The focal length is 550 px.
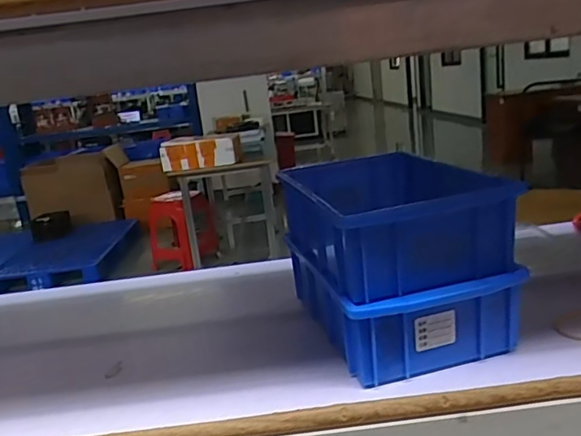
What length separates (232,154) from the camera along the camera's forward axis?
8.969 ft

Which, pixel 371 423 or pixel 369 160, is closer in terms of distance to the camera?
pixel 371 423

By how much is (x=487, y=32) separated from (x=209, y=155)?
247.3cm

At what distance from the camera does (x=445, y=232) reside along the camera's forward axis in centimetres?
35.8

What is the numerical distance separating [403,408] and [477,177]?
0.573ft

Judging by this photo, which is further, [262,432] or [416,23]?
[262,432]

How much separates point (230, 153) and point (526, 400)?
245.0 cm

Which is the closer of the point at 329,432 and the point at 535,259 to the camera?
the point at 329,432

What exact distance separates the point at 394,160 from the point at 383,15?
23.0 cm

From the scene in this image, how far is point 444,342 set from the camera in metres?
0.377

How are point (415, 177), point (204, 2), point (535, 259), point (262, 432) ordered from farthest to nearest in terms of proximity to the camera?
point (535, 259) > point (415, 177) > point (262, 432) > point (204, 2)

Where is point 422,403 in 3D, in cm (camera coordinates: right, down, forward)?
(8.7, 12.1, 35.8)

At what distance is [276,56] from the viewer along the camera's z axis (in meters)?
0.301

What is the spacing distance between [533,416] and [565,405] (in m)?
0.022

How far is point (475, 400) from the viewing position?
35.7cm

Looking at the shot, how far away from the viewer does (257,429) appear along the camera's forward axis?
0.355 metres

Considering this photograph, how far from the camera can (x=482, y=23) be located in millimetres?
294

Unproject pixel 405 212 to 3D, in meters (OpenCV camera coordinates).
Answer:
(0.073, -0.003, 0.345)

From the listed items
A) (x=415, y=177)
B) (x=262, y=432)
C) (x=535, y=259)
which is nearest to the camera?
(x=262, y=432)

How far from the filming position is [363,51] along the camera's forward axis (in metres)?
0.302

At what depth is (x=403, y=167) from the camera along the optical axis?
0.511 m

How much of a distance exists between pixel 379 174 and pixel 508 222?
0.568 feet

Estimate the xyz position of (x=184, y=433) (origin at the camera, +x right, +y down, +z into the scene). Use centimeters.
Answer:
(-6.8, 13.9, 35.4)
